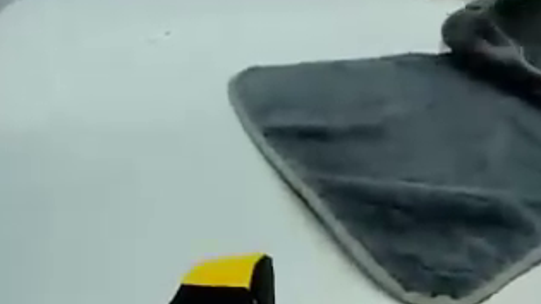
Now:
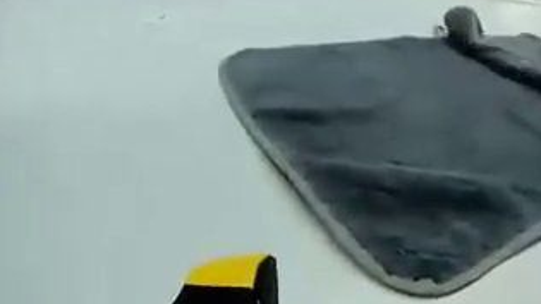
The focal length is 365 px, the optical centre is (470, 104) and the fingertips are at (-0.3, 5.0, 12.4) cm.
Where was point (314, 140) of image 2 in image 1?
[324, 157]
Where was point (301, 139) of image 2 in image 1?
[311, 157]
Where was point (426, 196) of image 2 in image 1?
[440, 213]
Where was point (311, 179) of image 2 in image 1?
[326, 197]
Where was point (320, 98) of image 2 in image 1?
[329, 115]
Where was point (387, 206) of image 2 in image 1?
[401, 224]
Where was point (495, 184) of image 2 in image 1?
[507, 200]
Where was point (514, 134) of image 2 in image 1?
[523, 151]
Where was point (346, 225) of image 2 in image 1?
[362, 243]
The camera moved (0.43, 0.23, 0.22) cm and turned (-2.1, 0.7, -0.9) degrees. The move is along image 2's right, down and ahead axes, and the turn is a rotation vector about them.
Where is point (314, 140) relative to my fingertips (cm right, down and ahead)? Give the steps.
Same point in image 1: (324, 157)
Lens distortion: too large to triangulate
Depth by eye ≈ 22.9 cm
Right of the camera ≈ -10.5 cm
Down from the camera ≈ 2.5 cm
From the fingertips = (right, down, depth) - fingertips = (-10.5, 2.5, 22.9) - (-0.3, 5.0, 12.4) = (-10.2, -2.5, 10.5) cm
Would closing now pinch that exact spot? no
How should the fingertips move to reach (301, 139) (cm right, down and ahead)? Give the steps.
Same point in image 1: (311, 157)
Lens distortion: too large to triangulate
Depth by eye ≈ 22.5 cm
Right of the camera ≈ -11.3 cm
Down from the camera ≈ 2.4 cm
From the fingertips = (right, down, depth) - fingertips = (-11.3, 2.4, 22.5) - (-0.3, 5.0, 12.4) = (-11.0, -2.6, 10.1) cm
Would closing now pinch that exact spot? no
